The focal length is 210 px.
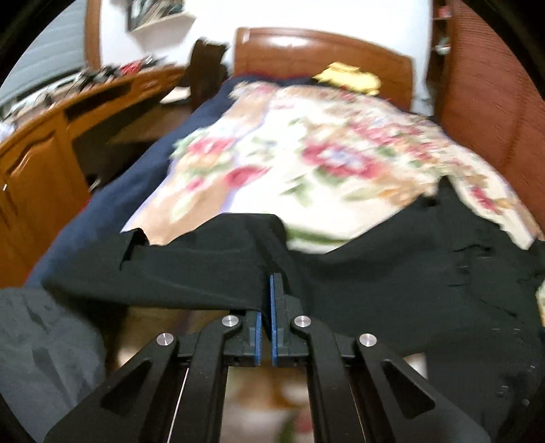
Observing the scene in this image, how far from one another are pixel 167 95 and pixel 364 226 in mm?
1431

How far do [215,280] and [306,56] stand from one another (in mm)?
1529

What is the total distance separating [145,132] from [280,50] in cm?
102.8

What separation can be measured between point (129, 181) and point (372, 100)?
131.3cm

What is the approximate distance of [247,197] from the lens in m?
0.298

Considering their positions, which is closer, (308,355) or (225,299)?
(308,355)

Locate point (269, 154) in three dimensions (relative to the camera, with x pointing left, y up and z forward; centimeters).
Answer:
(-0.5, 15.1, 40.2)

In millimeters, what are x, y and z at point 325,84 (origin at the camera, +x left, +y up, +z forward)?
(-352, 889, 1020)

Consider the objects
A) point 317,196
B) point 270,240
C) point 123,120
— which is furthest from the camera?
point 123,120

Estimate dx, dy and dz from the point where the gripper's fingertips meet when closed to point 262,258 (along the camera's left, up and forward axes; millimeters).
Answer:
(3, 16, 11)

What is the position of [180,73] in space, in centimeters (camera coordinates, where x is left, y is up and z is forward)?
(62.2, 112.9, 110.0)

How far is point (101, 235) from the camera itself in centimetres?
23.9

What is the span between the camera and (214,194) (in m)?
0.303

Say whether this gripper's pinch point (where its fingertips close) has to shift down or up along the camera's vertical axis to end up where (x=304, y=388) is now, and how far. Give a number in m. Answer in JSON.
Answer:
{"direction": "down", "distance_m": 0.093}

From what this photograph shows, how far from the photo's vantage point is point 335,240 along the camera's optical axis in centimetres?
24.6

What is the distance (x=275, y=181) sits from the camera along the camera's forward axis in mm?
329

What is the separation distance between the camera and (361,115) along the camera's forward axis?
0.773 m

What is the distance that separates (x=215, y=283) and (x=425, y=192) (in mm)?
447

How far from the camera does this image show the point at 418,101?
115.9 centimetres

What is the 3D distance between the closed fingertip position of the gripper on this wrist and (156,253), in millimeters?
81

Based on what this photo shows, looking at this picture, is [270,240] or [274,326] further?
[270,240]

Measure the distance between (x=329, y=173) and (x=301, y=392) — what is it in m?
0.335

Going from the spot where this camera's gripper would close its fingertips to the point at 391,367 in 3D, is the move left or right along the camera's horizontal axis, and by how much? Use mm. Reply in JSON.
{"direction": "right", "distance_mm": 43}

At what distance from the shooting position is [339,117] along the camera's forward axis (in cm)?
69.0

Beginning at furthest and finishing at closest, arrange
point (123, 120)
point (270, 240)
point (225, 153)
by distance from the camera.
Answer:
point (123, 120)
point (225, 153)
point (270, 240)

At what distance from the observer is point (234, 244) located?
0.147 metres

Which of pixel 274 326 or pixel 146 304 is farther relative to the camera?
pixel 146 304
